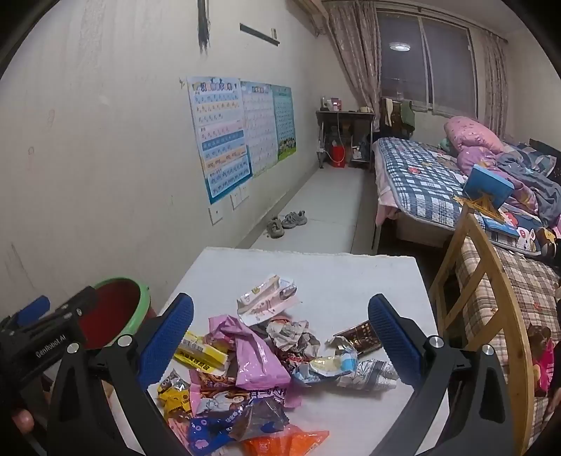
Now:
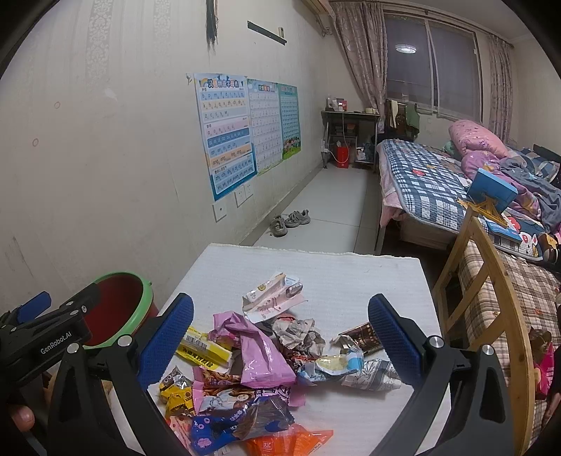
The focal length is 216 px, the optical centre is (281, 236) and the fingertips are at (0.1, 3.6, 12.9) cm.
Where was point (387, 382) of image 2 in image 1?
[382, 382]
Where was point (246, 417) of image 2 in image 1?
[241, 418]
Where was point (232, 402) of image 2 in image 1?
[228, 404]
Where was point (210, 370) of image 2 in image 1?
[206, 373]
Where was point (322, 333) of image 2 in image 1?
[317, 335]
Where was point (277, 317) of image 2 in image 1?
[271, 319]
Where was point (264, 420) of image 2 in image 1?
[259, 421]
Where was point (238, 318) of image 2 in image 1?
[233, 321]
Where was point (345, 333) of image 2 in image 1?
[340, 334]
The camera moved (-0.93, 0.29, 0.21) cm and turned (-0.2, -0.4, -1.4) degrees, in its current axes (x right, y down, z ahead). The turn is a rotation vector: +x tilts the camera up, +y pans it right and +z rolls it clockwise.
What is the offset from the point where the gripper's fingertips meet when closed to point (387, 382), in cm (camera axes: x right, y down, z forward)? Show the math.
Same point in image 1: (382, 382)
Lens distortion: too large to triangulate
Depth by eye: about 20.9 cm
Right of the camera: about 14.0 cm
Down from the camera: about 19.2 cm
Offset = (right, down, depth) - fingertips = (14.0, 19.2, 20.9) - (0.1, 3.6, 12.9) = (13.9, 15.6, 8.0) cm
If I closed now, would that point be between the fingertips? no
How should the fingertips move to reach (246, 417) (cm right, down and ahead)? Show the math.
Same point in image 1: (241, 418)
Lens distortion: too large to triangulate
Depth by eye: about 16.6 cm
Right of the camera: about -3.7 cm
Down from the camera: about 19.2 cm
Offset = (right, down, depth) - fingertips = (-3.7, 19.2, 16.6) - (0.1, 3.6, 12.9) = (-3.8, 15.6, 3.7) cm
If I closed now, would that point be between the fingertips? no
